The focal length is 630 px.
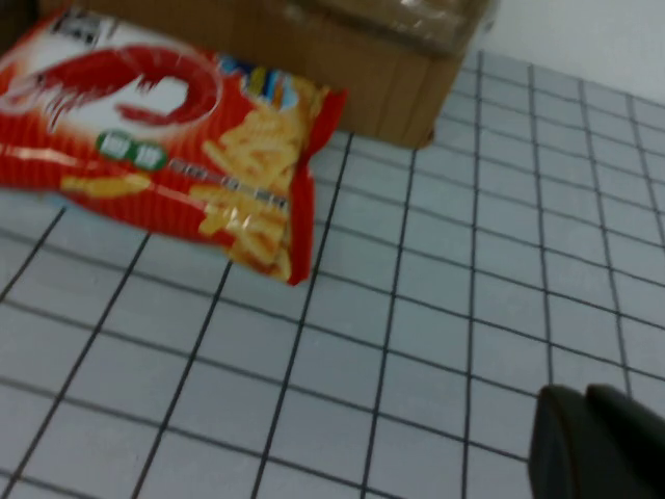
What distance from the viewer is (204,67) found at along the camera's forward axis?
0.364m

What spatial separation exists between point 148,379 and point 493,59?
0.438 metres

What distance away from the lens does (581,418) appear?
0.101m

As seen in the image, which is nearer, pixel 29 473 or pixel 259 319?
pixel 29 473

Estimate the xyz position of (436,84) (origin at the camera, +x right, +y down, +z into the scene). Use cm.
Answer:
(7.1, -11.9, 42.0)

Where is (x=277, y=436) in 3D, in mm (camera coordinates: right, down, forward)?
(-25, 83, 305)

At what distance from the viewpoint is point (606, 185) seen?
0.496 meters

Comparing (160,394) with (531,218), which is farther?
(531,218)

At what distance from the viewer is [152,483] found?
278 mm

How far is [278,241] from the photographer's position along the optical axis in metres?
0.338

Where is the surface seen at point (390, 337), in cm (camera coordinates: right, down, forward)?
(3.4, 4.2, 35.6)

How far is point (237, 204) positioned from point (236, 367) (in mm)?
85

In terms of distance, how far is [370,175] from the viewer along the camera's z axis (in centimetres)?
44.2

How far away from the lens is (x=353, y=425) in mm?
317

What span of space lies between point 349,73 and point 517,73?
0.746ft

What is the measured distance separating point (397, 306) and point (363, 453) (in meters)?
0.096

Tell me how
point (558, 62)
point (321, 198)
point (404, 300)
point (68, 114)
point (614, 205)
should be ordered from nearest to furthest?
point (68, 114) < point (404, 300) < point (321, 198) < point (614, 205) < point (558, 62)

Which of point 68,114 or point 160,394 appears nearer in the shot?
point 160,394

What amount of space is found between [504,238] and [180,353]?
0.763ft

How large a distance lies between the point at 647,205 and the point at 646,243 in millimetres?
47

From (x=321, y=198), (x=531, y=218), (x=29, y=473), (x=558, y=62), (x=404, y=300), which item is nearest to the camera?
(x=29, y=473)

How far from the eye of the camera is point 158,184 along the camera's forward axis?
32.5 cm

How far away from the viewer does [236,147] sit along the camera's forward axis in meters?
0.349
